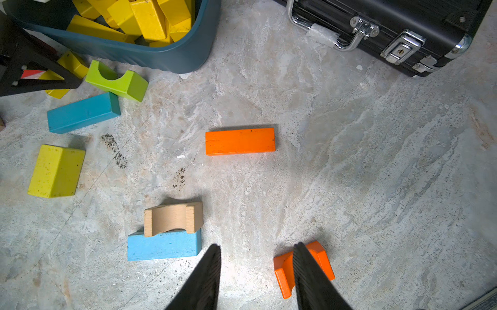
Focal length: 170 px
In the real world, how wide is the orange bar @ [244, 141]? 0.029m
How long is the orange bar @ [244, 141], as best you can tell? 0.089m
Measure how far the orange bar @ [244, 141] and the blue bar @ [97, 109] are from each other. 0.204m
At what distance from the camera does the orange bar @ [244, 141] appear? 0.225m
